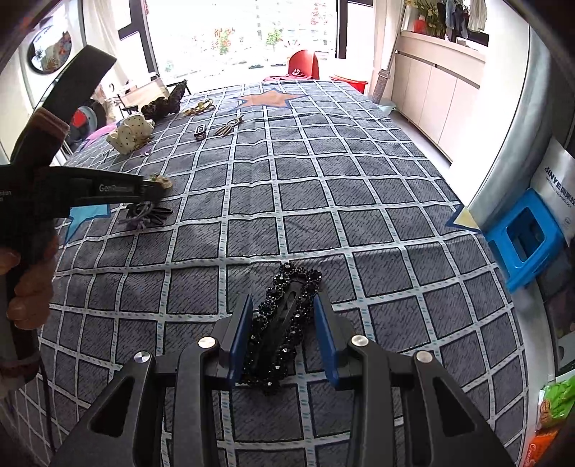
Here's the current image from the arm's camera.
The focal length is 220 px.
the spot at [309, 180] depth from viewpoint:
0.191m
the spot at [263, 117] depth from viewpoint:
0.284m
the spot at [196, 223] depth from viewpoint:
0.169m
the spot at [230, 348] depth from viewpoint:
0.074m
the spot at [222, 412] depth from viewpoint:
0.092m
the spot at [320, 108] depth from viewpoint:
0.299m
